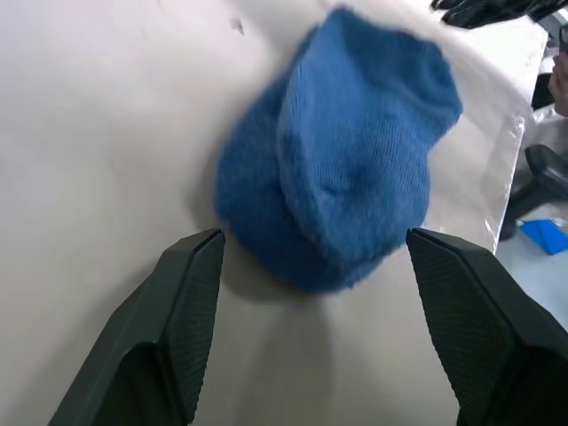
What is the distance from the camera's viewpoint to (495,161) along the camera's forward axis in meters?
0.224

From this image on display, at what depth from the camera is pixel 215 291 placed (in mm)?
95

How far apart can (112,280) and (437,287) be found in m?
0.079

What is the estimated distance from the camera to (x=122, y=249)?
91mm

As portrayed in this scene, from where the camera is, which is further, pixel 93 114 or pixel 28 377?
pixel 93 114

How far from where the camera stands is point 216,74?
0.140 metres

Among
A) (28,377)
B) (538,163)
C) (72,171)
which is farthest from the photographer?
(538,163)

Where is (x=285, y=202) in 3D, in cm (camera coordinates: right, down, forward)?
(0.1, -0.4, 10.7)

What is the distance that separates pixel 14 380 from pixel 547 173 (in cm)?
78.3

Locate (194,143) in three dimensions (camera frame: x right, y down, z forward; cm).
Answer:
(-3.0, -2.4, 11.8)

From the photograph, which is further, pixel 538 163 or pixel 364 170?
pixel 538 163

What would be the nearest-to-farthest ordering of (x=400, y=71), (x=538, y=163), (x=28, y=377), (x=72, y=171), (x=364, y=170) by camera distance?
(x=28, y=377)
(x=72, y=171)
(x=364, y=170)
(x=400, y=71)
(x=538, y=163)

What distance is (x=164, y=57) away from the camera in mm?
133

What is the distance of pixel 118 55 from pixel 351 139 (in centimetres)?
9.0

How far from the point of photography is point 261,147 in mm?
118

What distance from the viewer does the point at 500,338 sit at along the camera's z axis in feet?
0.197

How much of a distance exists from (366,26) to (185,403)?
0.185 metres

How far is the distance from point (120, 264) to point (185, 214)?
2.4 cm

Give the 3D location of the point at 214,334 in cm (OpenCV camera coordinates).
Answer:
(-1.8, 3.1, 9.1)

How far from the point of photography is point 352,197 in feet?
0.372

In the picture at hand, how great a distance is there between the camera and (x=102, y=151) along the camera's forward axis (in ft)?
0.341

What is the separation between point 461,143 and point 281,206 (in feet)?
0.522

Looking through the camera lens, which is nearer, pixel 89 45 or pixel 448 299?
pixel 448 299
